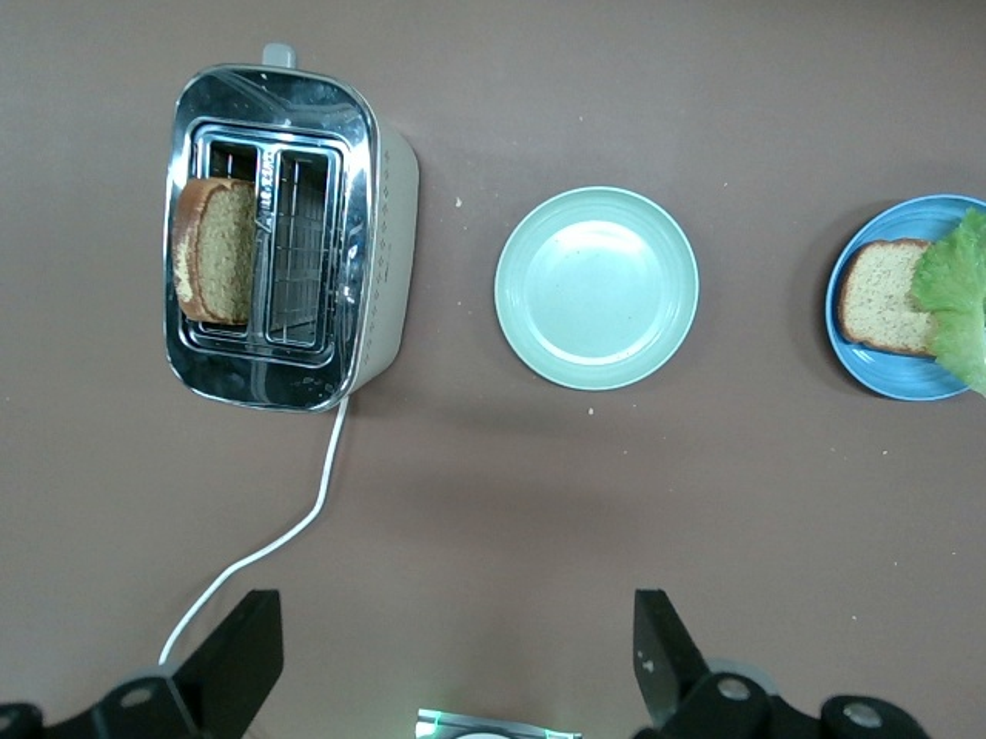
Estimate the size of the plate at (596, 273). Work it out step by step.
Real span ≈ 19.8 cm
Edges: (524, 360), (669, 215)
Span in pixels = √((669 − 524)² + (360 − 215)²) = 205 px
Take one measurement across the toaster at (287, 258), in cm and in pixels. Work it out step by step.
Real span ≈ 24.2 cm
Edges: (279, 408), (299, 71)
Span in pixels = √((299 − 279)² + (408 − 71)²) = 338 px
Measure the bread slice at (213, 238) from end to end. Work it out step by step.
Real span ≈ 9.9 cm
Edges: (213, 179), (213, 322)
Span in pixels = 322 − 179 = 143 px
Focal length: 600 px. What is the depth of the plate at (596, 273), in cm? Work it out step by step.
Depth = focal length × real span ÷ span in pixels = 600 × 19.8 ÷ 205 = 58.0 cm
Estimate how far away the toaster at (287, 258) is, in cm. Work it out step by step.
Depth = focal length × real span ÷ span in pixels = 600 × 24.2 ÷ 338 = 43.0 cm
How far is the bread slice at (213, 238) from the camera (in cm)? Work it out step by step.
Depth = focal length × real span ÷ span in pixels = 600 × 9.9 ÷ 143 = 41.5 cm
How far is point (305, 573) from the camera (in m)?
0.68
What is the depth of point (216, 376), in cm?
45.3
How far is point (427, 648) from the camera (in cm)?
69.3
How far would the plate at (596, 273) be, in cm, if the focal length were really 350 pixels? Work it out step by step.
Depth = focal length × real span ÷ span in pixels = 350 × 19.8 ÷ 205 = 33.8 cm
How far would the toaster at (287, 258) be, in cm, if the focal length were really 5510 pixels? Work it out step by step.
Depth = focal length × real span ÷ span in pixels = 5510 × 24.2 ÷ 338 = 394.5 cm
